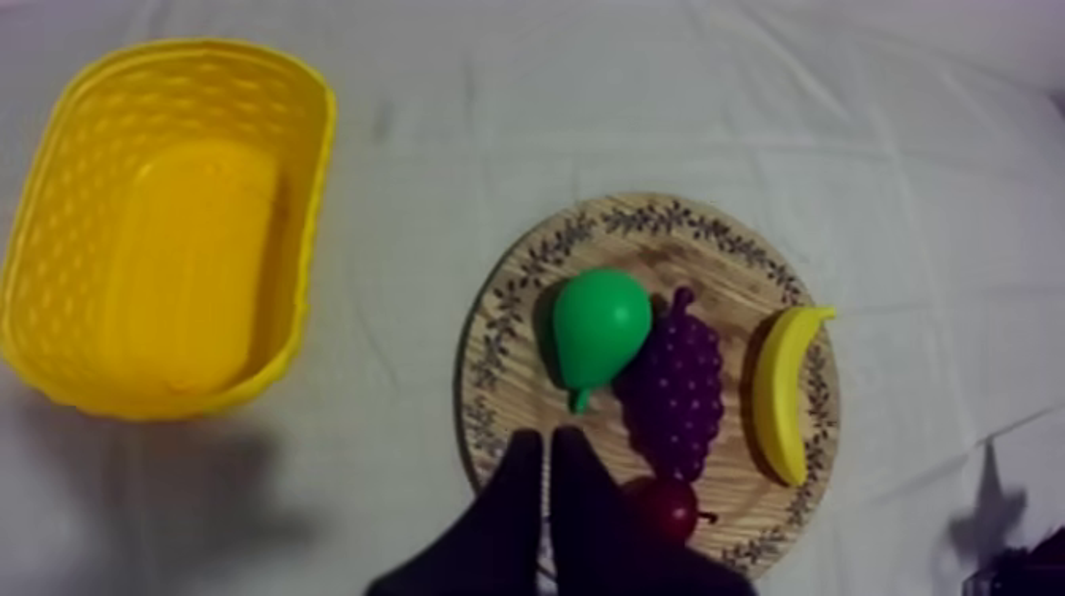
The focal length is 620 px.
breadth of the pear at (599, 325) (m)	0.08
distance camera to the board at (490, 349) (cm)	42
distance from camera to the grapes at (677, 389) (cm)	41
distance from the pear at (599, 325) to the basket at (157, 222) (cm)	33
